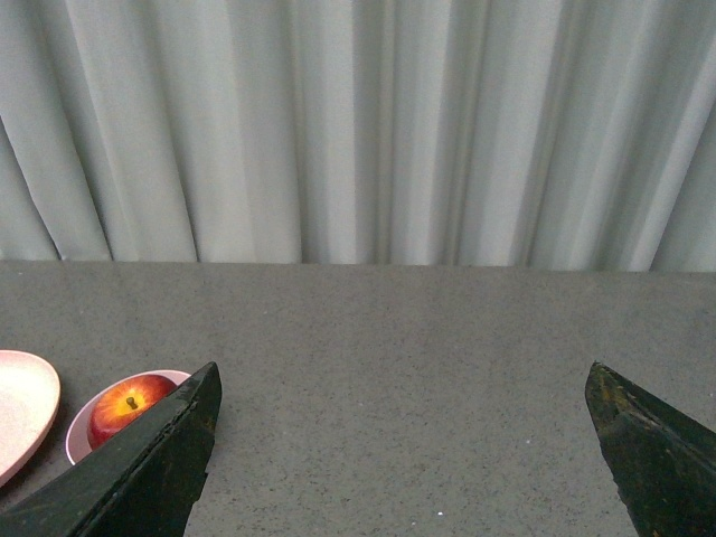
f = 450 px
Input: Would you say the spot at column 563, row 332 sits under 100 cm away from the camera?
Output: yes
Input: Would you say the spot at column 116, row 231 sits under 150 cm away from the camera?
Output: yes
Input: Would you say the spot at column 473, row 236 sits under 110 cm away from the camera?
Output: yes
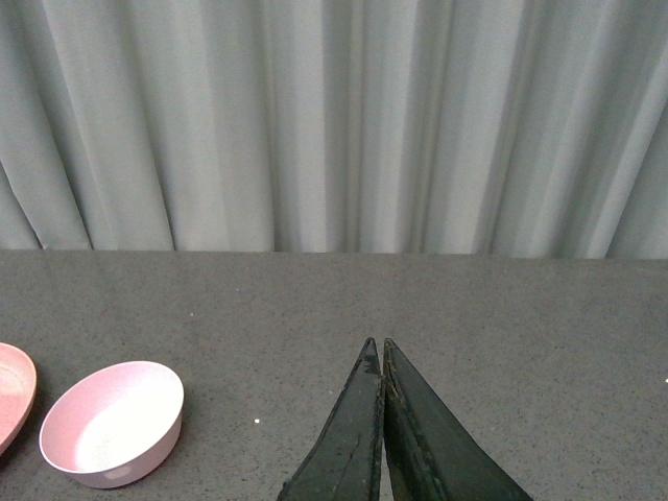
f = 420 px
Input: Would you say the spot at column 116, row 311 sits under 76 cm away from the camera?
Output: yes
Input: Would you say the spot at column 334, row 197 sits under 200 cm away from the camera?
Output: yes
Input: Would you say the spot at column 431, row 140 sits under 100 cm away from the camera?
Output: yes
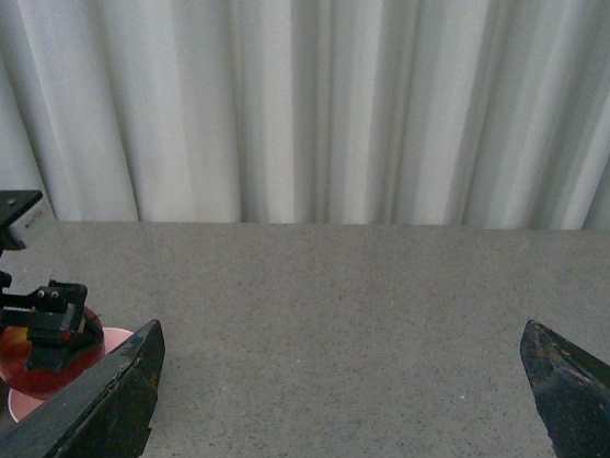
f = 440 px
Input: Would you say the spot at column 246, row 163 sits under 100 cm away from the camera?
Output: yes
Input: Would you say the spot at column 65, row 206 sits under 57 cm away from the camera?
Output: no
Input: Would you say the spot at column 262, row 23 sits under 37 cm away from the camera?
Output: no
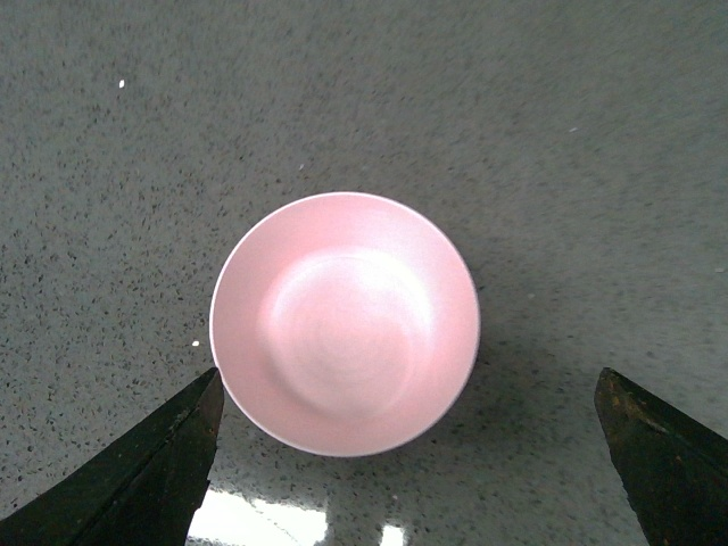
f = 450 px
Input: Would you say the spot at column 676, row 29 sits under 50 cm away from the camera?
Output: yes
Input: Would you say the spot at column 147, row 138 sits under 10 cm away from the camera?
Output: no
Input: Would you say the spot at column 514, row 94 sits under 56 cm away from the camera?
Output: yes
